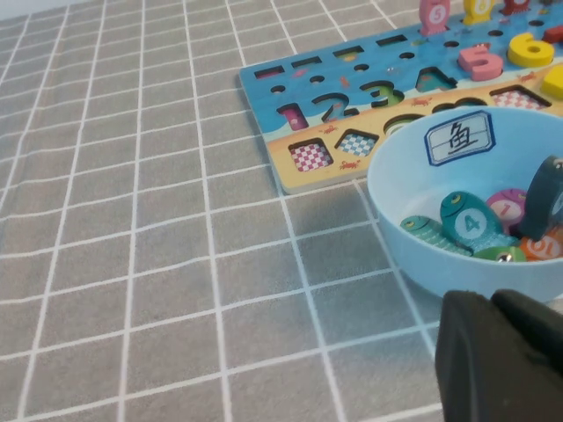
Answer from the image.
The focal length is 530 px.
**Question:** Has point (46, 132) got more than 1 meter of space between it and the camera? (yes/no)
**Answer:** No

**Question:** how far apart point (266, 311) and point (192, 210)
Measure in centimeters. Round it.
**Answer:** Around 10 centimeters, point to point.

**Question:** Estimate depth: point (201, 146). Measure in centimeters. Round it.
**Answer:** Point (201, 146) sits about 40 centimeters away.

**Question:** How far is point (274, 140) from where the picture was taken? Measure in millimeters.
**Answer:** Depth: 382 millimeters.

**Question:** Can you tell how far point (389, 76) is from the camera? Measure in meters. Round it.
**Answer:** It's 0.42 meters away.

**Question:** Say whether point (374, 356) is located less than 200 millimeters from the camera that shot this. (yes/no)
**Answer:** No

